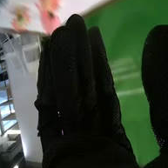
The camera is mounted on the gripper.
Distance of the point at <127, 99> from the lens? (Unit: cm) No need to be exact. 116 centimeters
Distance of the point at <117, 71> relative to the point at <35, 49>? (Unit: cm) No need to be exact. 227 centimeters
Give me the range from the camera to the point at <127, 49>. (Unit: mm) 1088 millimeters
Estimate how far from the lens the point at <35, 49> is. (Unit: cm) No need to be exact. 262 centimeters
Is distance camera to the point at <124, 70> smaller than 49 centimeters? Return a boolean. False
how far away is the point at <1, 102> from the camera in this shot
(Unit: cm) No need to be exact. 395 centimeters
